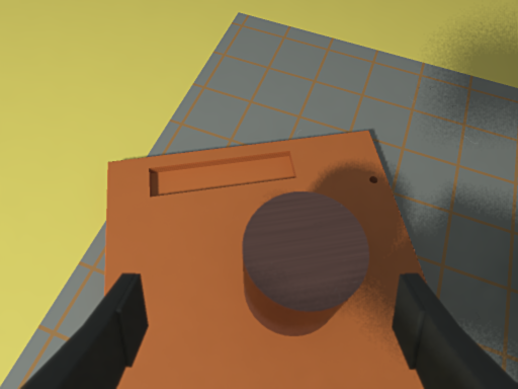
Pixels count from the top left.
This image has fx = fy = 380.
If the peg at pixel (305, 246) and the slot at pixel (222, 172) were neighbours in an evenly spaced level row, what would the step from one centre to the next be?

Approximately 72 millimetres

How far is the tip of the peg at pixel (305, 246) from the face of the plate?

Approximately 51 millimetres

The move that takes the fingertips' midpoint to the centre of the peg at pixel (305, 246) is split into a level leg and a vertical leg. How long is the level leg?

Approximately 27 millimetres

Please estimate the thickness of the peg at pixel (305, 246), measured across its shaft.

Approximately 46 millimetres

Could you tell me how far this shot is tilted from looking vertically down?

Approximately 29°

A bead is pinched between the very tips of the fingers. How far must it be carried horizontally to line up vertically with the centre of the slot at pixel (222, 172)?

Approximately 88 millimetres

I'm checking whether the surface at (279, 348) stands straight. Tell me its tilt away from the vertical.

Approximately 90°

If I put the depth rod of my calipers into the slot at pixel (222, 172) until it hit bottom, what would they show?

Approximately 5 millimetres

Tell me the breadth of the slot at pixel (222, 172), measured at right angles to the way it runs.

Approximately 18 millimetres

